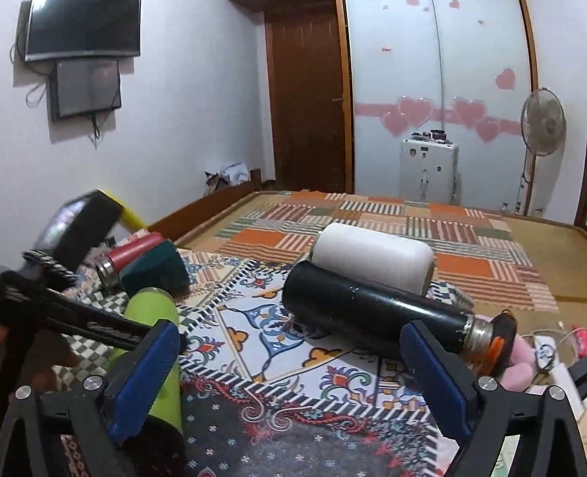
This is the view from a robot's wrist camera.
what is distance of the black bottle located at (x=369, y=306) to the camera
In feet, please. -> 0.8
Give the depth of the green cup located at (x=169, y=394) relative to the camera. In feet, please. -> 0.5
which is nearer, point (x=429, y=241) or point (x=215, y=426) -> point (x=215, y=426)
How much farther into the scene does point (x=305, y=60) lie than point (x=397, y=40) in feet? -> 2.7
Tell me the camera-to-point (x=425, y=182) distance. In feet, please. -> 5.4
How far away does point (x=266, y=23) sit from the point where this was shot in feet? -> 7.8
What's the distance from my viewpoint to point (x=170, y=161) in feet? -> 5.6
